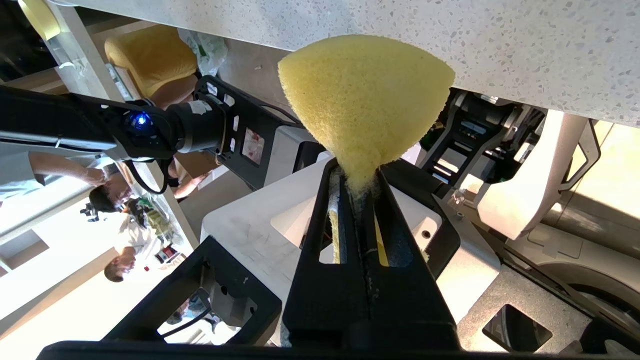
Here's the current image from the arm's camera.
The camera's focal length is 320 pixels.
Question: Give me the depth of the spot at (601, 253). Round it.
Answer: 105 cm.

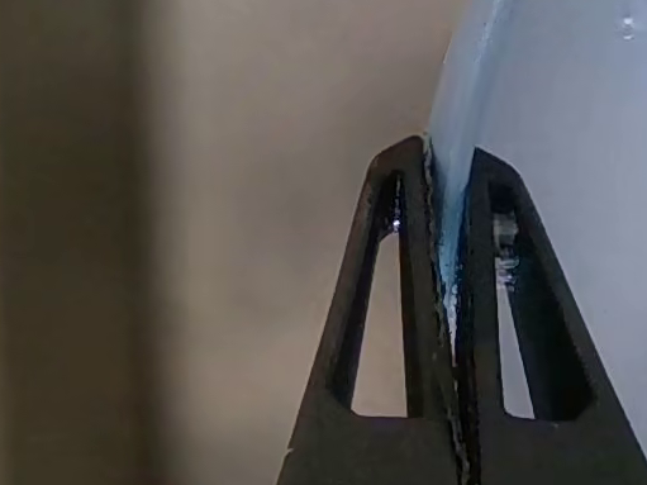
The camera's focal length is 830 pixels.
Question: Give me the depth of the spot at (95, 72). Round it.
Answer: 29 cm.

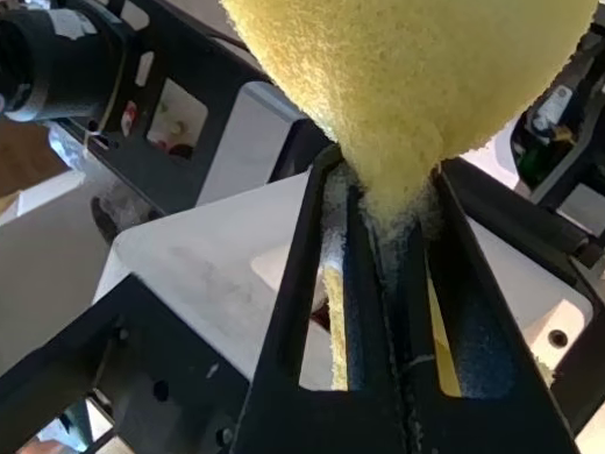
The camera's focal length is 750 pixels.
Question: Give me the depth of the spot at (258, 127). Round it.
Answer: 54 cm.

